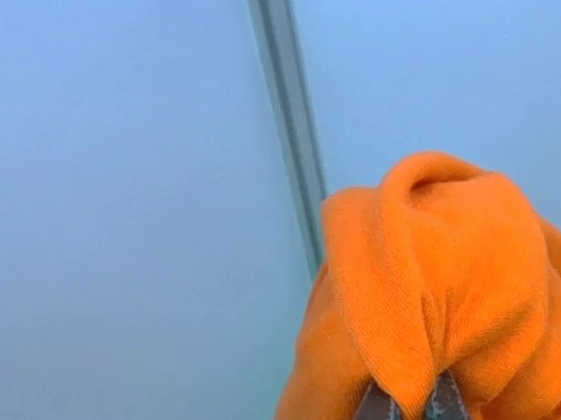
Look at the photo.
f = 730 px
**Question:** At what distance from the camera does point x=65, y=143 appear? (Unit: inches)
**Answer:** Around 17.3 in

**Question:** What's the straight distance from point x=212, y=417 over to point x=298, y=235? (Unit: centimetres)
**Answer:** Around 23.6 cm

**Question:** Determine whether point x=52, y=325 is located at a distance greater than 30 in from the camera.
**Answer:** No

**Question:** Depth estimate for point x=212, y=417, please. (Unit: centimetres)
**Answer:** Around 61.9 cm

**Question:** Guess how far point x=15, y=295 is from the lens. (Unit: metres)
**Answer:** Around 0.405 m

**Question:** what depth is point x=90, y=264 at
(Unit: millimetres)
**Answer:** Around 463 mm

